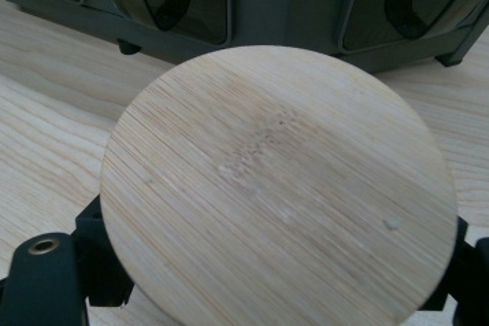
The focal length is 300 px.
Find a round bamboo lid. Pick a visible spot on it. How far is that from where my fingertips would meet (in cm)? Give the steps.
Where the fingertips would meet: pixel (251, 178), depth ≈ 11.2 cm
Round bamboo lid: pixel (277, 182), depth ≈ 6.8 cm
Ahead = object depth - fingertip depth = 6.8 - 11.2 = -4.4 cm
Right of the fingertips ≈ 0.2 cm
Down from the fingertips ≈ -0.2 cm
Straight-line distance = sqrt(ahead^2 + right^2 + down^2) = sqrt((-4.4)^2 + 0.2^2 + (-0.2)^2) = 4.4 cm
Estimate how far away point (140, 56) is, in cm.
22.1
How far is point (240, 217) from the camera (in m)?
0.065
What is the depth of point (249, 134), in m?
0.074
